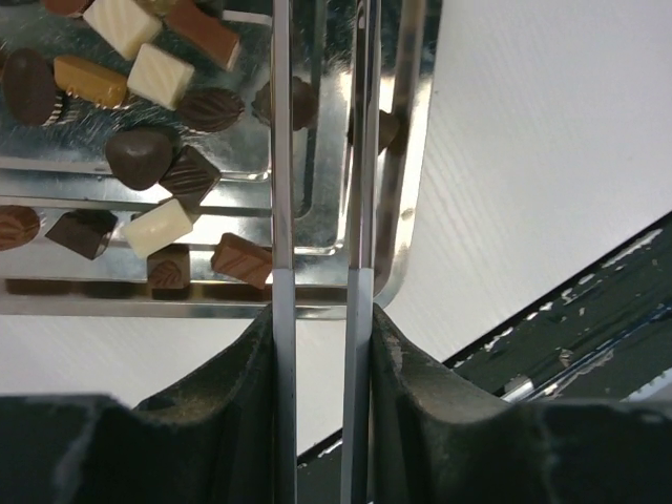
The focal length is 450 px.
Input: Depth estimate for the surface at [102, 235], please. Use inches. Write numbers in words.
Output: Ten inches
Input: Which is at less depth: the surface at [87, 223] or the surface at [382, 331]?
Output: The surface at [382, 331]
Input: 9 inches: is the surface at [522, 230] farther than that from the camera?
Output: Yes
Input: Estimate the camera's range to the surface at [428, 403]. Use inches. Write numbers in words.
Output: Three inches
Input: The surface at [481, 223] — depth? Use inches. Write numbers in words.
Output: Twelve inches
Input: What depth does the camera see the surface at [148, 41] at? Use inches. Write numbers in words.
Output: Nine inches
